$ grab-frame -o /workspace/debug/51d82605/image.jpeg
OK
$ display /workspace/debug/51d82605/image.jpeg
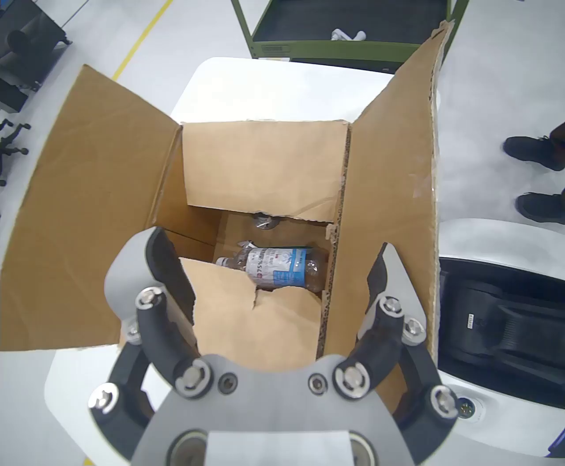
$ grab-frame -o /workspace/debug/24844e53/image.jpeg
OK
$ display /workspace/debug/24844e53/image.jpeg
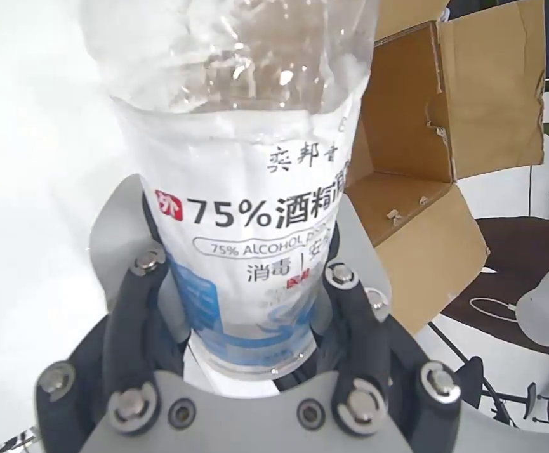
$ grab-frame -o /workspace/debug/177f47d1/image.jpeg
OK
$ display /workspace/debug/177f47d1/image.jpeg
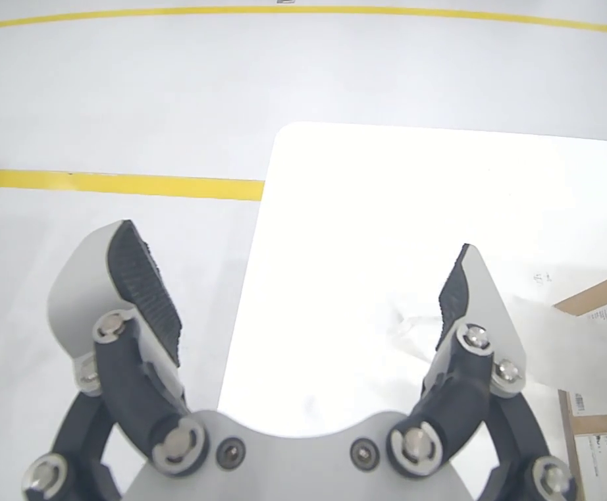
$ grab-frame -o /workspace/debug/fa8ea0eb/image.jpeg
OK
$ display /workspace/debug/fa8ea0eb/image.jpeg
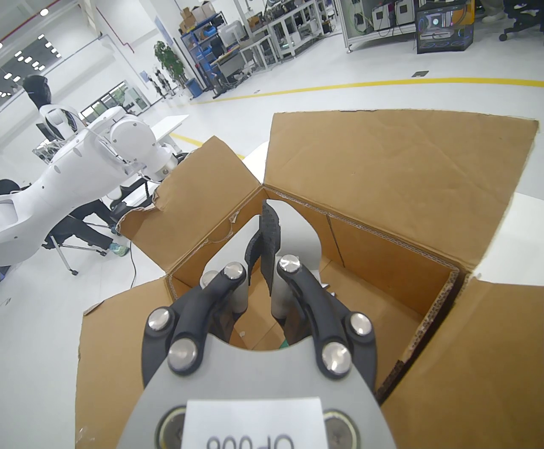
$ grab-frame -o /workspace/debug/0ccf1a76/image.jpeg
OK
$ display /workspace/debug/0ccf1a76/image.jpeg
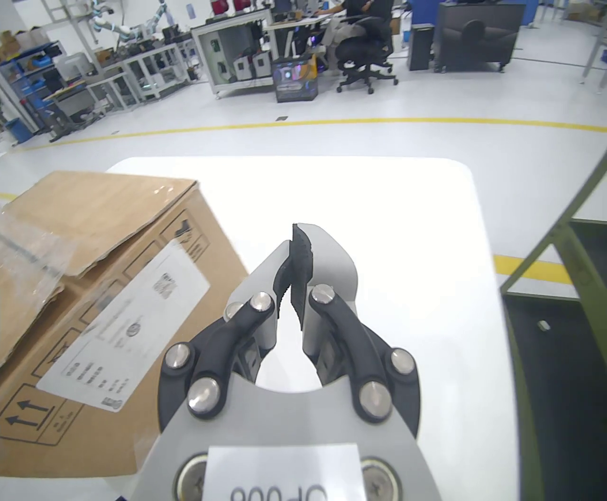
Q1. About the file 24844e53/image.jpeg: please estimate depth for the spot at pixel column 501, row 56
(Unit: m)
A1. 0.379 metres

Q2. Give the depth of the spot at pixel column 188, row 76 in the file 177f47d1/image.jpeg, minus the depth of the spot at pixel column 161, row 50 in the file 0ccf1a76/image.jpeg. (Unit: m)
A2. -2.058 metres

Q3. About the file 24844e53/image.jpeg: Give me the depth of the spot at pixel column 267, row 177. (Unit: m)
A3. 0.065 metres

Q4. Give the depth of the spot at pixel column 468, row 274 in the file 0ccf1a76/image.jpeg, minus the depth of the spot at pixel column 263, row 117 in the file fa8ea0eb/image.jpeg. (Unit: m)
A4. -2.471 metres

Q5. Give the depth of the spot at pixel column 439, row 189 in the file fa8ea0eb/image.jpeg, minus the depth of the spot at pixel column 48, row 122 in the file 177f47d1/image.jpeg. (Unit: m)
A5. -1.310 metres

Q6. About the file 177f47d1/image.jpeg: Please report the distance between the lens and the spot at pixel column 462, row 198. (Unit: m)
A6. 0.486 metres

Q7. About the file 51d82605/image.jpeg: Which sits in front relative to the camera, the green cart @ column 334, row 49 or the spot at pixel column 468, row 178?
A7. The green cart @ column 334, row 49

